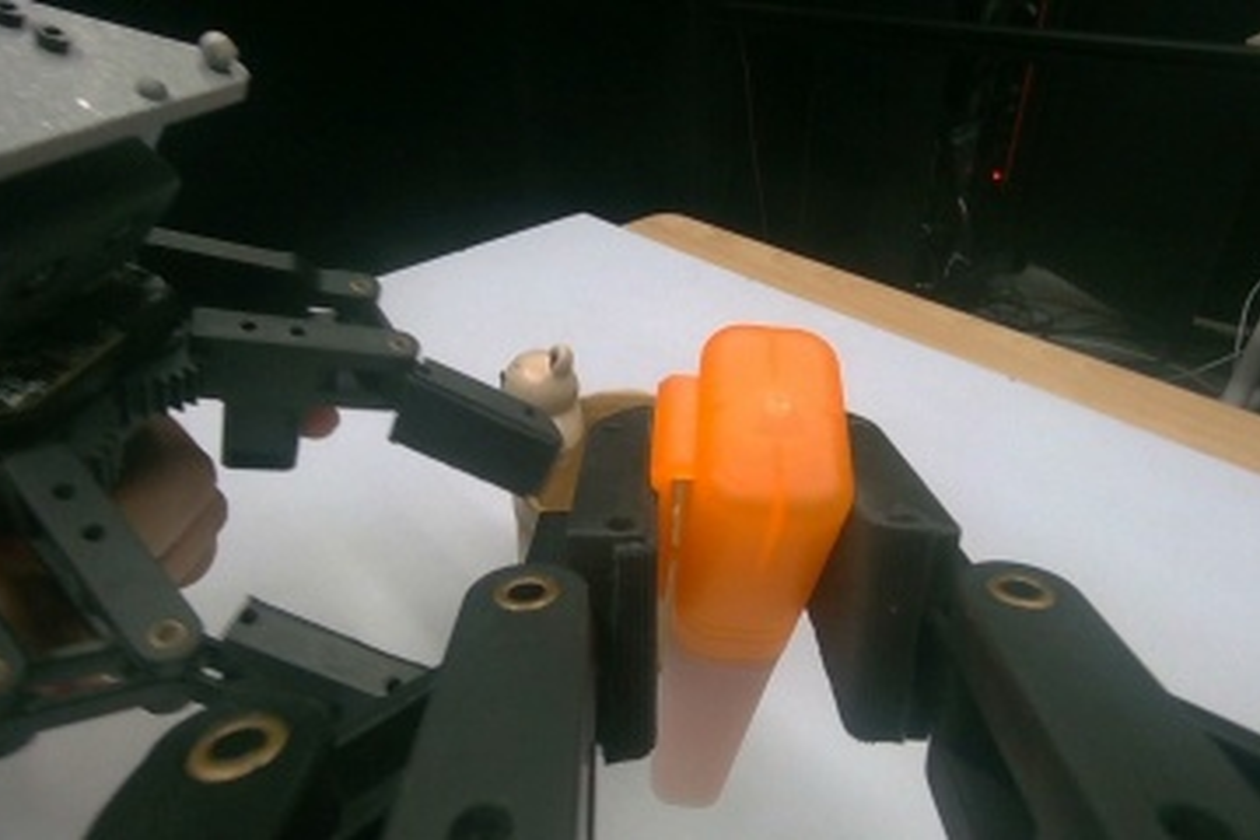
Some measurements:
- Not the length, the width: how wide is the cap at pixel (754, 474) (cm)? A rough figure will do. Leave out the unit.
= 2
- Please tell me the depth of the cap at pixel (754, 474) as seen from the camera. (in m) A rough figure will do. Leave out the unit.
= 0.08
